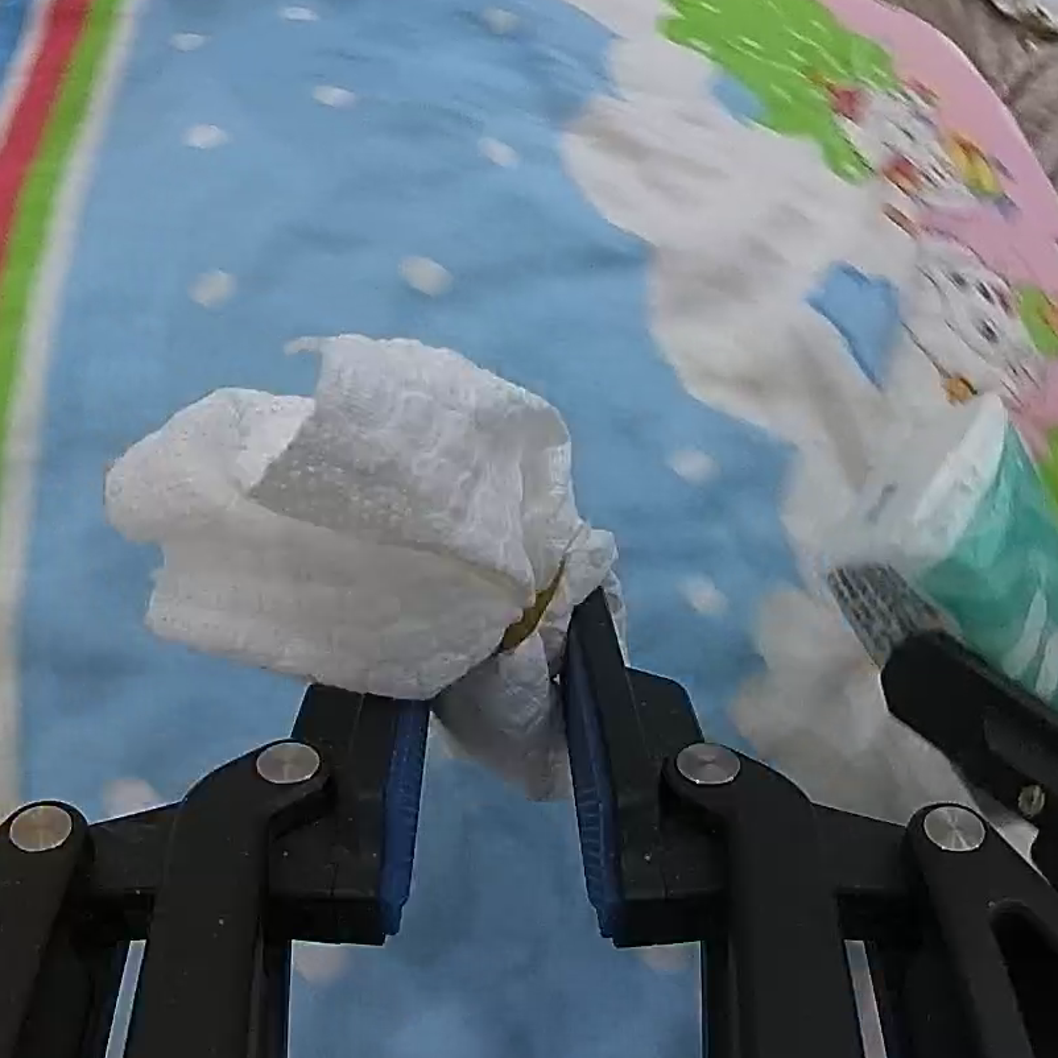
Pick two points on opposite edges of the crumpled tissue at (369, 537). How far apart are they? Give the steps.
Physical size: about 4.0 cm
Edges: (309, 682), (448, 350)
Size in pixels = sqrt((448 - 309)^2 + (682 - 350)^2) = 360 px
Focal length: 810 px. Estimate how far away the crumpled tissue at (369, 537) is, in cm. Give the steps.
Depth = focal length * physical size / size in pixels = 810 * 4.0 / 360 = 9.0 cm
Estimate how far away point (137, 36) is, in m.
0.223
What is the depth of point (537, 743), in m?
0.102
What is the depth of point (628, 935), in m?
0.065
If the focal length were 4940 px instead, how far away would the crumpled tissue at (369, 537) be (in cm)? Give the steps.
Depth = focal length * physical size / size in pixels = 4940 * 4.0 / 360 = 54.9 cm
